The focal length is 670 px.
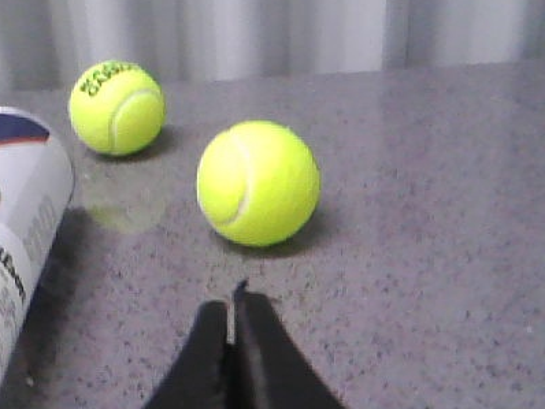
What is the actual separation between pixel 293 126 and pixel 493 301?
251 mm

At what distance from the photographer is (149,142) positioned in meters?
0.476

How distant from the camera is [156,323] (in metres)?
0.307

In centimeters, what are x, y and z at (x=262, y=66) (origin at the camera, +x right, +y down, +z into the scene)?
(-1.0, -13.7, 65.6)

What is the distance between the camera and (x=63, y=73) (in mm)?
640

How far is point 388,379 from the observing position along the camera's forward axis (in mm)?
273

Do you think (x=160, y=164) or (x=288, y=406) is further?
(x=160, y=164)

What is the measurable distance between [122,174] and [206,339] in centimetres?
36.5

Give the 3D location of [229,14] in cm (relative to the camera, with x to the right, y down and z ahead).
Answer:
(-4.1, -18.2, 63.0)

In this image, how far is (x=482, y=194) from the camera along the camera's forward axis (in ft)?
1.358

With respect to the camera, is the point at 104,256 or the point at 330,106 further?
the point at 330,106

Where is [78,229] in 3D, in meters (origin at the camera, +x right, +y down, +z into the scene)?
(-0.113, 0.014, 0.387)

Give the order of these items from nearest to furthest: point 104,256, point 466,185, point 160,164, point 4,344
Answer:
point 4,344 → point 104,256 → point 466,185 → point 160,164

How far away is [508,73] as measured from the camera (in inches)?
25.48

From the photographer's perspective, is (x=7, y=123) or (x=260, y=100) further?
(x=260, y=100)

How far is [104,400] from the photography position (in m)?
0.266

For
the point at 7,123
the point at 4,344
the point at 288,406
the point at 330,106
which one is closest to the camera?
the point at 288,406

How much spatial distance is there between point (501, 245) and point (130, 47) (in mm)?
412

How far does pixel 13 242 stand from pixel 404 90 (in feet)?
1.392

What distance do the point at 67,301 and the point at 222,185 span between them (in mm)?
94

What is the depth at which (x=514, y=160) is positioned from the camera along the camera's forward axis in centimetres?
45.7

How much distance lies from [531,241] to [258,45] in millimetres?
363

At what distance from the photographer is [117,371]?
0.918 feet
